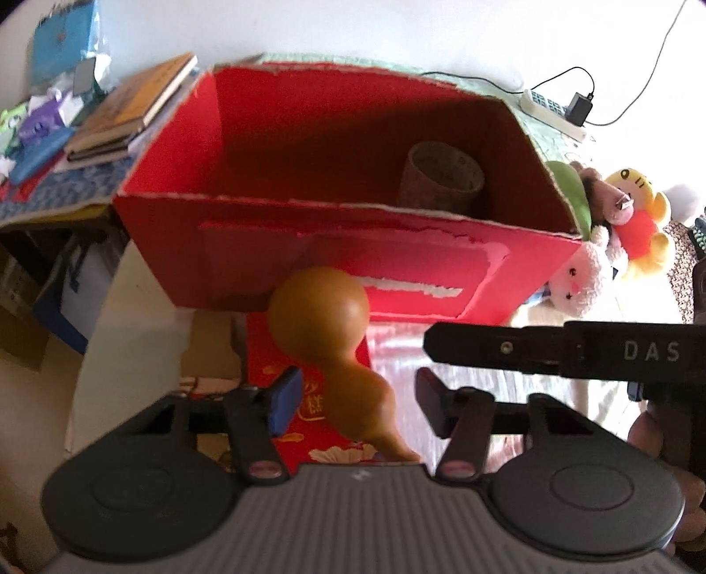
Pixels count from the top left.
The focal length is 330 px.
The power strip at pixel (x=551, y=111) appears at a camera distance of 52.9 centimetres.
The orange-brown gourd at pixel (x=317, y=309) appears at a camera distance of 16.5 centimetres.
The large open red cardboard box at pixel (x=309, y=247) appears at a camera distance of 18.3 centimetres.
The spot at pixel (x=226, y=92) appears at a camera distance of 25.9 centimetres.
The spot at pixel (x=128, y=312) appears at a camera distance of 23.9 centimetres.
The spot at pixel (x=363, y=80) appears at a camera distance of 26.1 centimetres.
When the spot at pixel (x=520, y=545) and the spot at pixel (x=258, y=145) are compared by camera distance, the farther is the spot at pixel (x=258, y=145).
